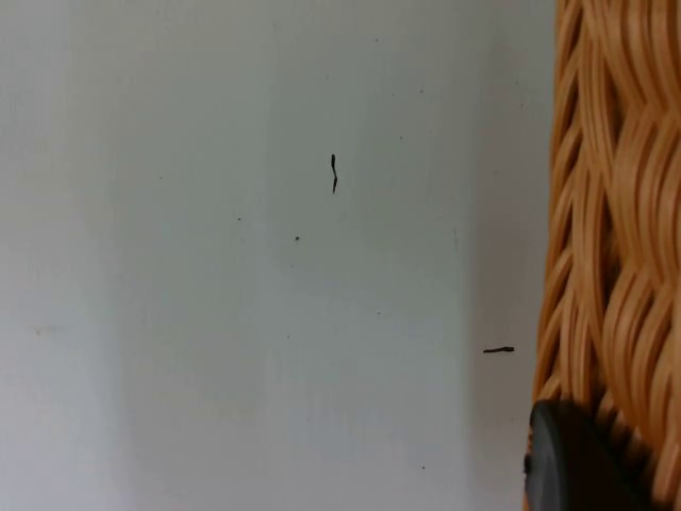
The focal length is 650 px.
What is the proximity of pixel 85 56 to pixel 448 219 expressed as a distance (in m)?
0.137

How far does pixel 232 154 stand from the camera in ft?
0.733

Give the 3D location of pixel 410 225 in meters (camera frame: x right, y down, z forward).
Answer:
(0.025, -0.016, 0.245)

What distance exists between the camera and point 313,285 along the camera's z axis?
0.780 feet

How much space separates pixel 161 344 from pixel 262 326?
0.035 meters

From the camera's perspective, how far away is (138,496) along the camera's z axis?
0.746 ft

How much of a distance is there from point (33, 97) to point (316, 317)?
11.7cm

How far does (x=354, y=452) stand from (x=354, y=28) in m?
0.156

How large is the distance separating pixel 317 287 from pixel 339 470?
71 millimetres

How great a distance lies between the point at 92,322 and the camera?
216mm

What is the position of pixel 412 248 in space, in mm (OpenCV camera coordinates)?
(26, -7, 246)

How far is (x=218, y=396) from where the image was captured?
232 mm

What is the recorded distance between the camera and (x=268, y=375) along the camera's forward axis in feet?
0.776

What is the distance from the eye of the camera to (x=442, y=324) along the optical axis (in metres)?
0.254

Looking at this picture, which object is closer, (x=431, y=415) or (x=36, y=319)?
(x=36, y=319)

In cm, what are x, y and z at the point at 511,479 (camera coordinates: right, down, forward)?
(6.9, 8.8, 27.3)

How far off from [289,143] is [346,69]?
33 mm

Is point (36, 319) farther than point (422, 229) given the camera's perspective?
No

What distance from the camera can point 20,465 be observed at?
0.703 feet

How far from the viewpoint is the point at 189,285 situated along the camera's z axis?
0.224 m
